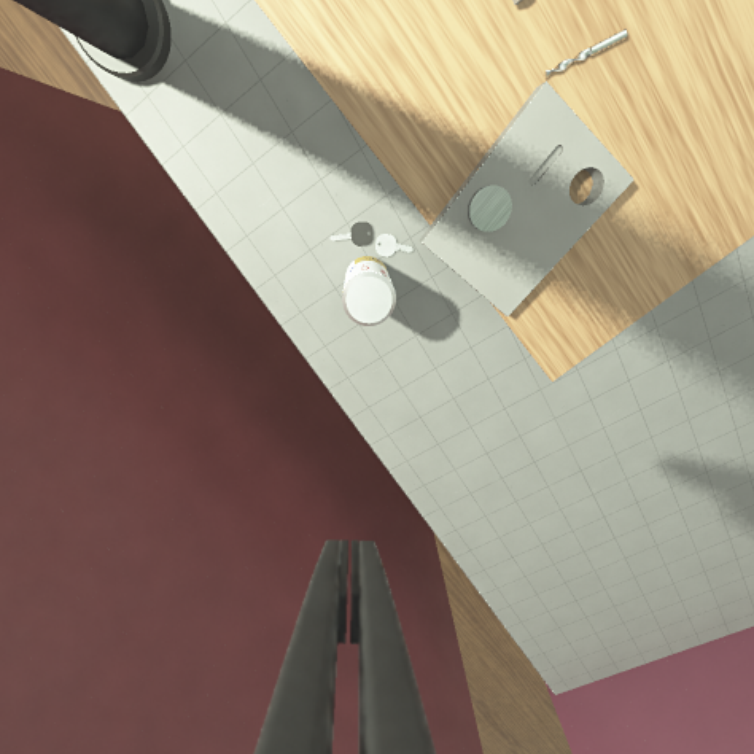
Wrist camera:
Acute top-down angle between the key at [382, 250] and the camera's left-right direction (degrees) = 11
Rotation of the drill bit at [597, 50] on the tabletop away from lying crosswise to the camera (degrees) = 23
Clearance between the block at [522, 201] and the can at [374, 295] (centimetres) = 4.9
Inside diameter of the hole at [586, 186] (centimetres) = 3.7
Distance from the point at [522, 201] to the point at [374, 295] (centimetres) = 21.2
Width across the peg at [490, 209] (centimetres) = 4.6
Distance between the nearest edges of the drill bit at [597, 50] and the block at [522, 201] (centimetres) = 0.9
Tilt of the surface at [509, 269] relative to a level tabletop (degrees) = 0
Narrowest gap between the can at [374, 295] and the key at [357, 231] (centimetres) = 1.2
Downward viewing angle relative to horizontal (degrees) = 68
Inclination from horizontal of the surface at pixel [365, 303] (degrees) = 0
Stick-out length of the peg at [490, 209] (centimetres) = 1.1
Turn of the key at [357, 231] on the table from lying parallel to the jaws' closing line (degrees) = 8
